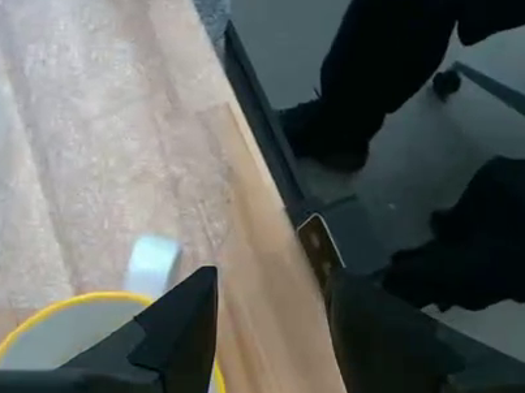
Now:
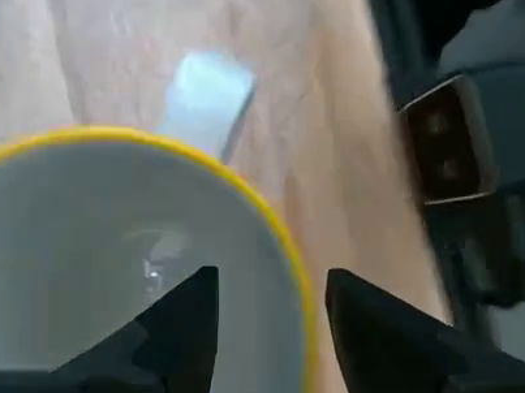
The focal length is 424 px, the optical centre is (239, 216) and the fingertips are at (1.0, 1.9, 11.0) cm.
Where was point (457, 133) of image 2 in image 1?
[329, 244]
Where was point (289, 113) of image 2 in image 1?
[221, 243]
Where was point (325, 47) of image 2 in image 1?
[241, 192]
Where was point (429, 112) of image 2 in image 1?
[311, 232]
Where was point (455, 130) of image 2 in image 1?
[327, 242]
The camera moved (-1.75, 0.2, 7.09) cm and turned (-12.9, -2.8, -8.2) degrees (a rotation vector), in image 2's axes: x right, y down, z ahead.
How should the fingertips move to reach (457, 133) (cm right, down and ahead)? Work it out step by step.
Match in image 1: (329, 244)
Lens distortion: small
Corrected for the turn = (329, 244) rotated by (12.9, 2.8, 8.2) degrees = (354, 162)
Shift in x = 354 - 457 = -103 px
Pixels from centre = 354 - 239 = 115 px
Depth = (focal length * move right - pixels from centre * move ahead) / shift = (424 * (-1.75) - 115 * 7.09) / (-103) = (-742 - 815.35) / (-103) = -1557.35 / (-103) = 15.1 cm
Right of the camera = (x - centre x) * depth / focal length = (457 - 239) * 15.1 / 424 = 7.8 cm
Down from the camera = (y - centre y) * depth / focal length = (133 - 216) * 15.1 / 424 = -3.0 cm
Offset = (right, down, depth) - fingertips = (7.8, -3.0, 15.1) - (1.0, 1.9, 11.0) = (6.8, -4.9, 4.1) cm
If I closed now, would that point be between the fingertips? no
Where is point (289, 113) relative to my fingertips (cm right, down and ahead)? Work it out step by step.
Match in image 1: (221, 243)
Lens distortion: small
Corrected for the turn = (221, 243) rotated by (12.9, 2.8, 8.2) degrees = (245, 146)
Shift in x = 245 - 289 = -44 px
Pixels from centre = 245 - 239 = 6 px
Depth = (focal length * move right - pixels from centre * move ahead) / shift = (424 * (-1.75) - 6 * 7.09) / (-44) = (-742 - 42.54) / (-44) = -784.54 / (-44) = 17.8 cm
Right of the camera = (x - centre x) * depth / focal length = (289 - 239) * 17.8 / 424 = 2.1 cm
Down from the camera = (y - centre y) * depth / focal length = (113 - 216) * 17.8 / 424 = -4.3 cm
Offset = (right, down, depth) - fingertips = (2.1, -4.3, 17.8) - (1.0, 1.9, 11.0) = (1.1, -6.2, 6.8) cm
If I closed now, would that point be between the fingertips? no
